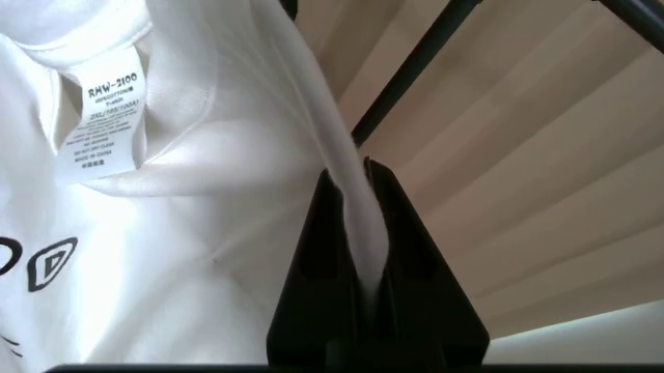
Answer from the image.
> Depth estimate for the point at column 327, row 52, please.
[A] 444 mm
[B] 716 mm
B
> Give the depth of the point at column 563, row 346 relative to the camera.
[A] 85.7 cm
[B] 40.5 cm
A
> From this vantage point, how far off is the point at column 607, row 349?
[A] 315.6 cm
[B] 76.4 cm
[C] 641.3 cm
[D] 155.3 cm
B
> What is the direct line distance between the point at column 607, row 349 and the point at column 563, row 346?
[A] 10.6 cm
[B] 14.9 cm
A
